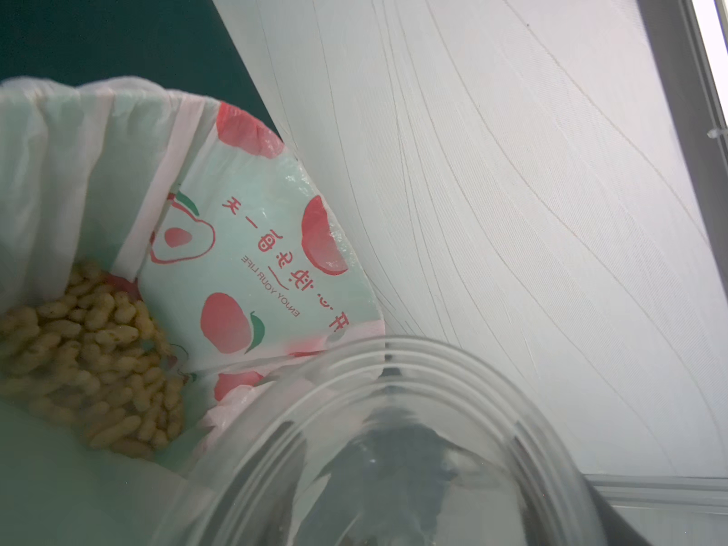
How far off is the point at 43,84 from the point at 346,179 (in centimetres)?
46.8

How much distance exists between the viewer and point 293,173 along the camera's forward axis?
0.770 ft

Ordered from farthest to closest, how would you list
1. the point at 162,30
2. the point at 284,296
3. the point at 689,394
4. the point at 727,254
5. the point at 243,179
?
the point at 162,30
the point at 689,394
the point at 727,254
the point at 284,296
the point at 243,179

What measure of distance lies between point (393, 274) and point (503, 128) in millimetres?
308

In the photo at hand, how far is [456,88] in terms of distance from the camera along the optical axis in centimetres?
42.5

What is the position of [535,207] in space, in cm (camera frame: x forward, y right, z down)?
(41.8, 25.1, -8.9)

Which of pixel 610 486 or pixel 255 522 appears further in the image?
pixel 610 486

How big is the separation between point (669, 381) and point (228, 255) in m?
0.597

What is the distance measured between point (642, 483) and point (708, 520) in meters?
0.085

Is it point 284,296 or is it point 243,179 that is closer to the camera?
point 243,179

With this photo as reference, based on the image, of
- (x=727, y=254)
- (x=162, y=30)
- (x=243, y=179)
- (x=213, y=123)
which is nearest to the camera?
(x=213, y=123)

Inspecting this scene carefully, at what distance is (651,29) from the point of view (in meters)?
0.289

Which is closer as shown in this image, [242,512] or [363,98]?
[242,512]

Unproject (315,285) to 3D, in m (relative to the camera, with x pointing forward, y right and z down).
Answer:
(0.264, -0.038, 0.010)

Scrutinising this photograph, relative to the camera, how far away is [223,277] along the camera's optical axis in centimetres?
28.2

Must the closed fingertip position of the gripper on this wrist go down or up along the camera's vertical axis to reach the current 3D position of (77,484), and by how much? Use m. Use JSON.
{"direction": "down", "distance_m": 0.080}

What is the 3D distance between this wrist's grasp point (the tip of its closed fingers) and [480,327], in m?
0.493

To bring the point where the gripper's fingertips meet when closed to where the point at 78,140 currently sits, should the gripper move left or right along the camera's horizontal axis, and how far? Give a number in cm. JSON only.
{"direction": "left", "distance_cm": 14.7}

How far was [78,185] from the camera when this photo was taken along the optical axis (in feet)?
0.588

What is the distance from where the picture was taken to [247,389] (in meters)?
0.255

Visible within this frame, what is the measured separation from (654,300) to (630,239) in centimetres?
8.8

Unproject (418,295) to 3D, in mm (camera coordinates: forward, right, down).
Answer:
(592, 110, 40)

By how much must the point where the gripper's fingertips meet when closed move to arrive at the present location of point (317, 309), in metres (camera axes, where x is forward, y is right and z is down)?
(0.176, -0.051, -0.020)

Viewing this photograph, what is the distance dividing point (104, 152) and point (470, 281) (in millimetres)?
478

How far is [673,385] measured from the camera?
0.398 meters

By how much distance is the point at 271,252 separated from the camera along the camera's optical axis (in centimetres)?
26.5

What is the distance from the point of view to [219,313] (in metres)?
0.292
